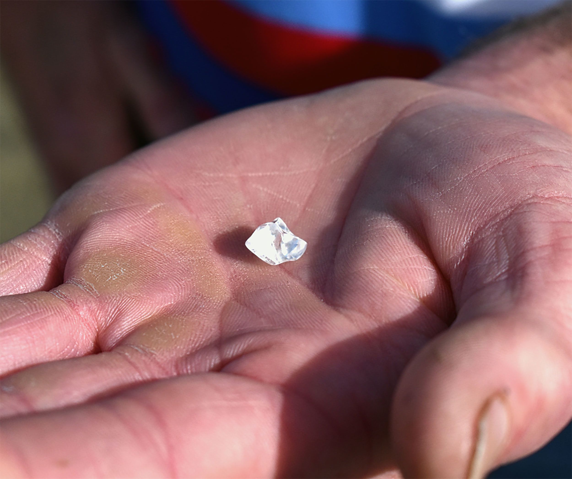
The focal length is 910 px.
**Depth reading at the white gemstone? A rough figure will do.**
16 cm.

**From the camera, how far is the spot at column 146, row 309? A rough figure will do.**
15 cm.

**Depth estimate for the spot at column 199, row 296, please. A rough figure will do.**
15 cm.

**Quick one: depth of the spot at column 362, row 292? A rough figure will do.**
14 cm.

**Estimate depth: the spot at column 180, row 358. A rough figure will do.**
14 cm.

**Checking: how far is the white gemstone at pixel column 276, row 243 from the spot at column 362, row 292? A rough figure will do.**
2 cm.

